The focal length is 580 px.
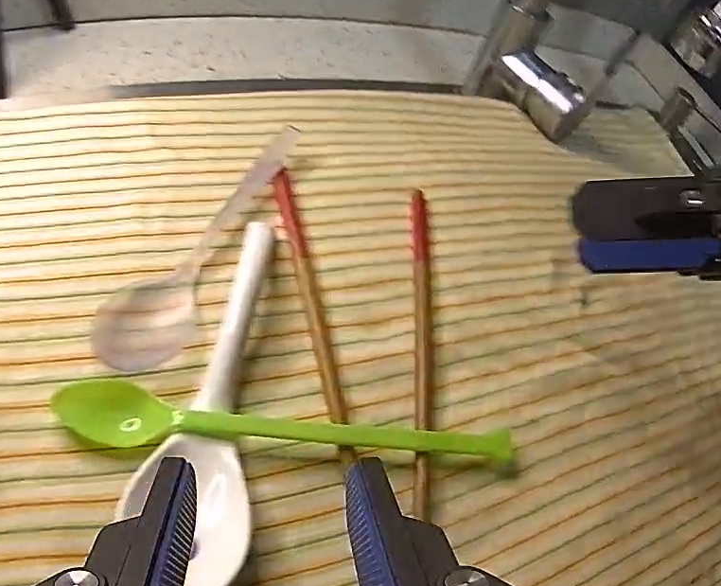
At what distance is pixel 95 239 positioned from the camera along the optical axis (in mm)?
228

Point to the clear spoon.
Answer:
[169, 301]

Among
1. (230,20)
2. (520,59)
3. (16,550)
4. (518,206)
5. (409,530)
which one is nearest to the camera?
(409,530)

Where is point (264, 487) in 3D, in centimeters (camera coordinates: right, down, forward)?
(-3.3, 6.8, 19.3)

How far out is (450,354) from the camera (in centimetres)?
25.0

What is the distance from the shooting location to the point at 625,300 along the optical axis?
12.12 inches

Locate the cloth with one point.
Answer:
[614, 452]

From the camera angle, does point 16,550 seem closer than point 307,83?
Yes

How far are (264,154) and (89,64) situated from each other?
18.2 centimetres

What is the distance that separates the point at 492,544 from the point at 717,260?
0.469 ft

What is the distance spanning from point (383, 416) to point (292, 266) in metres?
0.077

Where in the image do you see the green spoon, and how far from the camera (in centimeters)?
(245, 429), 19.4 centimeters

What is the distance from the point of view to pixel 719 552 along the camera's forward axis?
229 millimetres

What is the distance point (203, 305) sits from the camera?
22.7cm

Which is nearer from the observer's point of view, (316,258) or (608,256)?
(608,256)

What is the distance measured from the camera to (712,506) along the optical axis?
0.801 ft

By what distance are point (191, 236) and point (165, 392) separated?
75 mm

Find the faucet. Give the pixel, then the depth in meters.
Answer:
(548, 74), 0.369 meters

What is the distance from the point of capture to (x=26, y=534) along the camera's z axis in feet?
0.502

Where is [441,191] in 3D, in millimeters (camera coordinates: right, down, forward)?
(44, -54, 308)

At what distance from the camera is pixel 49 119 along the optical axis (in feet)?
0.842
